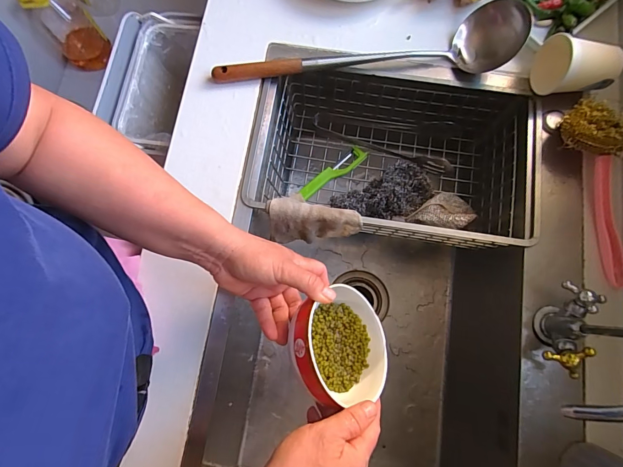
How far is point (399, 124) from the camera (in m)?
0.46
